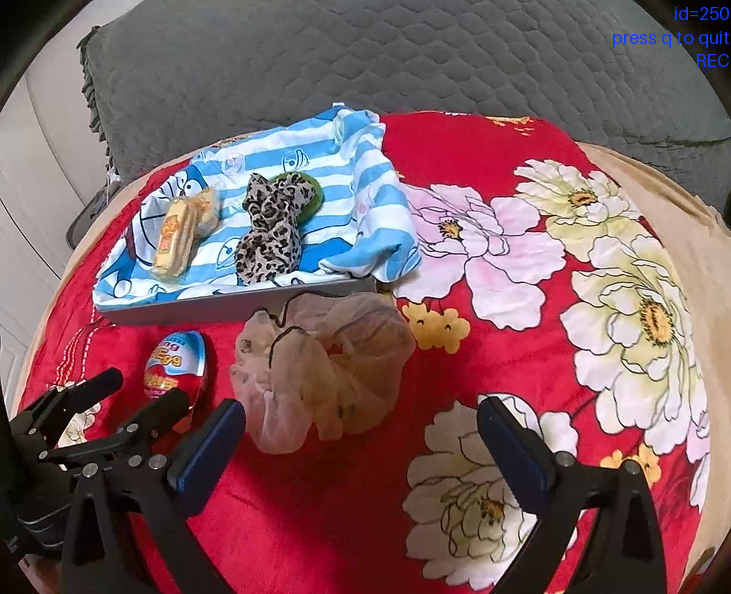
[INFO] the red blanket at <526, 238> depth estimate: 192 mm
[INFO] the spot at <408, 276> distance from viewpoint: 179 mm
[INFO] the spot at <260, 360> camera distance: 136 mm
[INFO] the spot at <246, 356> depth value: 141 mm
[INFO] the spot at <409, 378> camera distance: 148 mm
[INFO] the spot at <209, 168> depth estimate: 300 mm
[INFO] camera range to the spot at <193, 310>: 189 mm
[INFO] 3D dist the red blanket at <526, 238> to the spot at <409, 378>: 150 mm
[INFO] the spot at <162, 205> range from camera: 271 mm
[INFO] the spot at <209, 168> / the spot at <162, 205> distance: 81 mm
